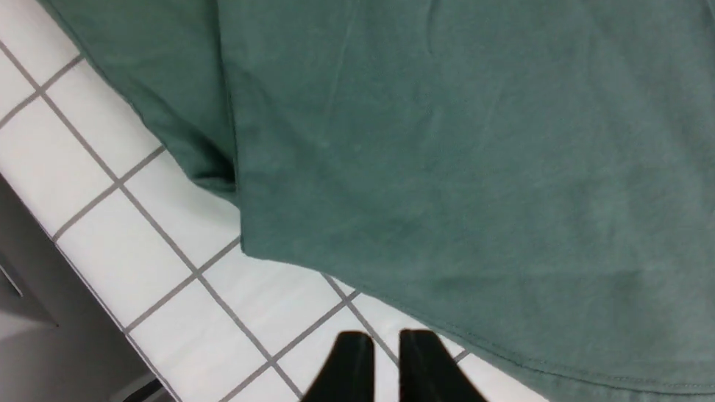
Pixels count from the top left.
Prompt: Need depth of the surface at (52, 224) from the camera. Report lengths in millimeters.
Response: Roughly 274 mm

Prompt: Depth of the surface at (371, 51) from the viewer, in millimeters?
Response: Roughly 268 mm

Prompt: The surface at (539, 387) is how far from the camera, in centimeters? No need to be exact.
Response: Roughly 27 cm

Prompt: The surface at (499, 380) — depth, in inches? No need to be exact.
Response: Roughly 11 in

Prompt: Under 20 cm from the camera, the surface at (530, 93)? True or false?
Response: False

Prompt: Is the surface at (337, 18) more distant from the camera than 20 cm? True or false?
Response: True

